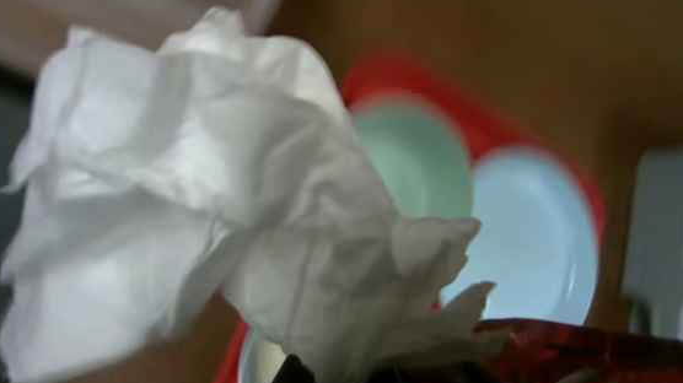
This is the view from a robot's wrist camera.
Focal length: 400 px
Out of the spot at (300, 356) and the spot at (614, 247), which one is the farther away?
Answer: the spot at (614, 247)
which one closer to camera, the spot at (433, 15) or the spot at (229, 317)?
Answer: the spot at (229, 317)
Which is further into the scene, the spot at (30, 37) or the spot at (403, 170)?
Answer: the spot at (403, 170)
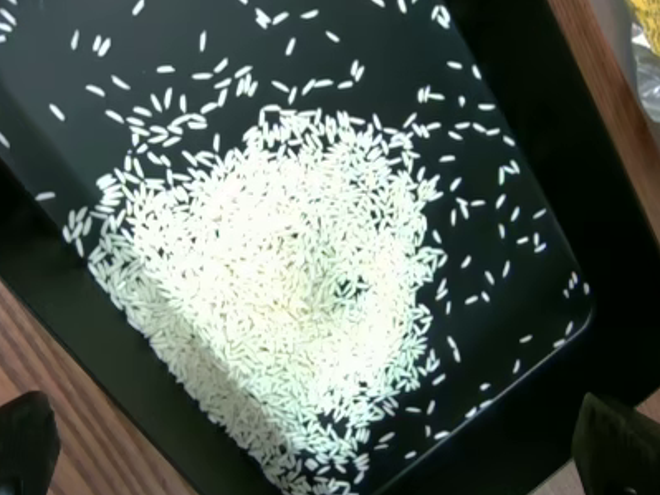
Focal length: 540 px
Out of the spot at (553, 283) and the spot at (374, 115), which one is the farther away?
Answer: the spot at (553, 283)
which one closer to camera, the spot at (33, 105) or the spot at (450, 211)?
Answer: the spot at (33, 105)
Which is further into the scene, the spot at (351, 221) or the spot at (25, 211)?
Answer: the spot at (351, 221)
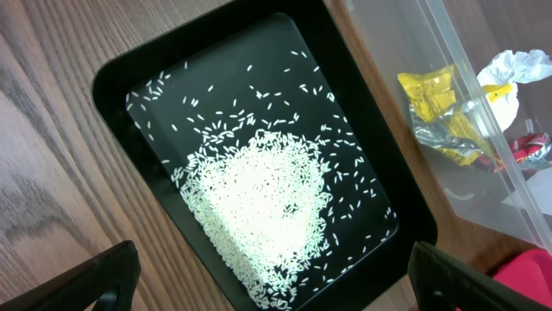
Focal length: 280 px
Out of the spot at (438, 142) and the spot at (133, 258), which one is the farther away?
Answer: the spot at (438, 142)
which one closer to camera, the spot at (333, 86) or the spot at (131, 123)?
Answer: the spot at (131, 123)
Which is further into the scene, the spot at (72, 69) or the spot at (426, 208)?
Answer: the spot at (426, 208)
